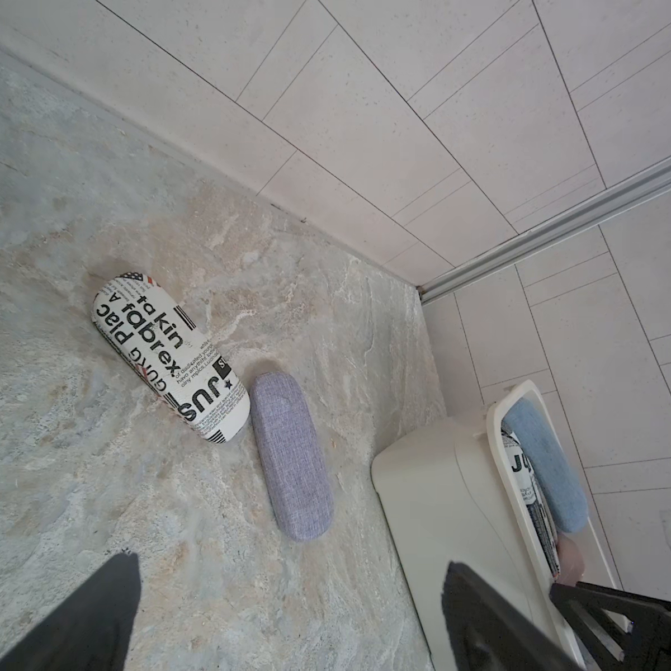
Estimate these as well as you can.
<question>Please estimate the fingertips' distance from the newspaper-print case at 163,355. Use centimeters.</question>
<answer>Distance is 23.6 centimeters.</answer>
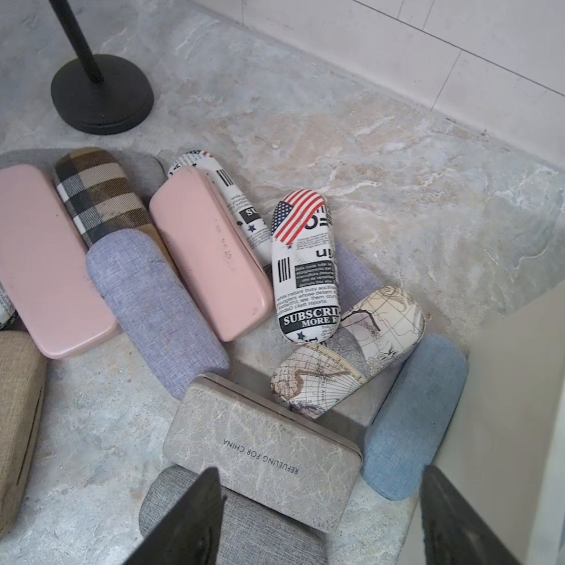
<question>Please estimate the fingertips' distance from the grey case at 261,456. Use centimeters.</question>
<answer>Distance is 19.0 centimeters.</answer>
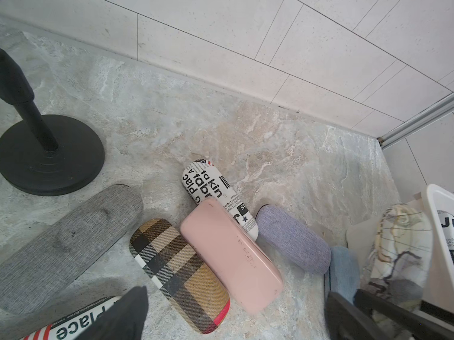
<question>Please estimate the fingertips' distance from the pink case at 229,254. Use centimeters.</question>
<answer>Distance is 19.2 centimeters.</answer>
